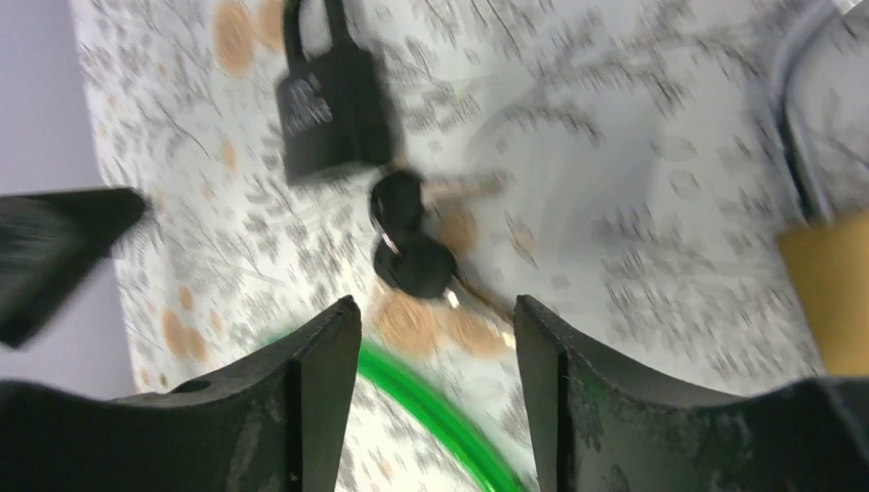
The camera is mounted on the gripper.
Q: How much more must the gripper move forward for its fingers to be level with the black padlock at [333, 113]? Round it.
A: 3 in
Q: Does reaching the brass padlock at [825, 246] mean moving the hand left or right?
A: Right
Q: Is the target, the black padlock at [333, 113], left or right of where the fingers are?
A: Left
